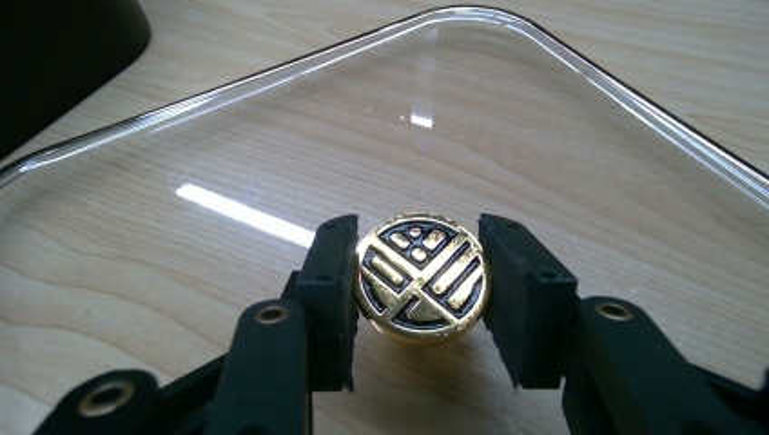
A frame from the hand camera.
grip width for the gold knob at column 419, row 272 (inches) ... 1.1
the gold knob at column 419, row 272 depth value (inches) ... 3.3
